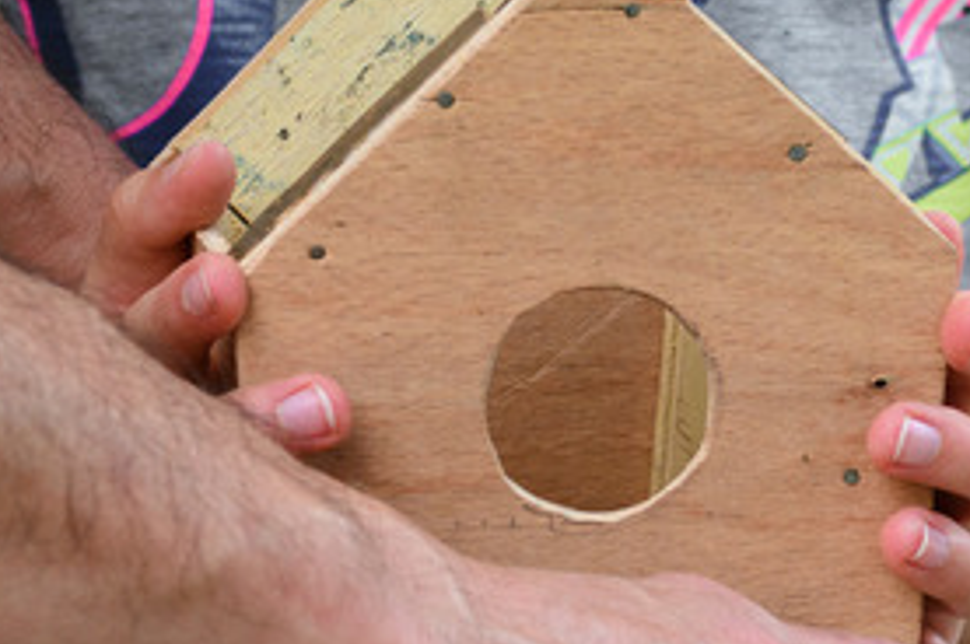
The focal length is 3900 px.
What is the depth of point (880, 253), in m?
0.73
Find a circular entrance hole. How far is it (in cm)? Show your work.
Pixel: (597, 400)
Edge pixels: (516, 488), (677, 316)
Apparent size = √((677 − 516)² + (488 − 316)²) = 236 px
Actual size ≈ 4.8 cm
Depth = focal length × actual size ÷ apparent size = 3900 × 4.8 ÷ 236 = 79.3 cm
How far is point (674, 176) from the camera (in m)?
0.72
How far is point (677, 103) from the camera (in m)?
0.72
